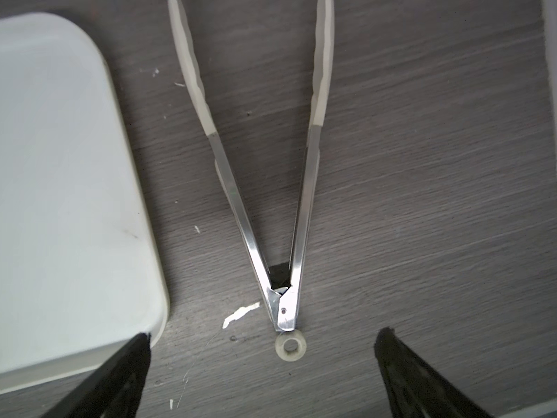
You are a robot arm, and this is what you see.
The range from the camera to point column 314, row 224 is seven inches.
Point column 259, row 343 sits seven inches from the camera.
The camera sees point column 495, row 271 at a depth of eight inches.
Looking through the camera, point column 246, row 166 is about seven inches away.
Looking through the camera, point column 140, row 54 is about six inches away.
